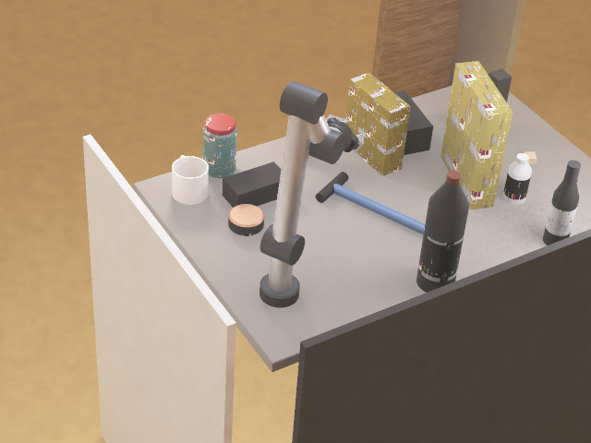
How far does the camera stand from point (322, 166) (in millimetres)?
3210

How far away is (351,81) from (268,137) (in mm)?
1638

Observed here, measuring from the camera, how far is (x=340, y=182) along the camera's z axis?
312.9cm

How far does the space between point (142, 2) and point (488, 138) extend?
2.86 metres

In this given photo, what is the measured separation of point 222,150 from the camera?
3.09 meters

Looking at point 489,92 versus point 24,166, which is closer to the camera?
point 489,92

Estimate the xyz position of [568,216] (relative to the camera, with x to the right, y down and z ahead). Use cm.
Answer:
(63.5, -1.2, 295.2)

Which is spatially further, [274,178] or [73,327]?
[73,327]

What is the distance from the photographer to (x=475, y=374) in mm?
2879

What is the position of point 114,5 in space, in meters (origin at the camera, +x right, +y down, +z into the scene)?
(-0.781, -0.928, 5.457)

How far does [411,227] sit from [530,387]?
0.48m

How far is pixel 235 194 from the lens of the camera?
3.03m

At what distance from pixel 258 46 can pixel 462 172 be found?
90.34 inches

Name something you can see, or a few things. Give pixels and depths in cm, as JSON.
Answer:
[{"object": "box", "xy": [476, 133], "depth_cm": 301.6}]

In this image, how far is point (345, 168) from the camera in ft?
10.53

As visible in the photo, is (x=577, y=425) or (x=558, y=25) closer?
(x=577, y=425)

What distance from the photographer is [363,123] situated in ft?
10.45

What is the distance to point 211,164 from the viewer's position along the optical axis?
3.12 metres
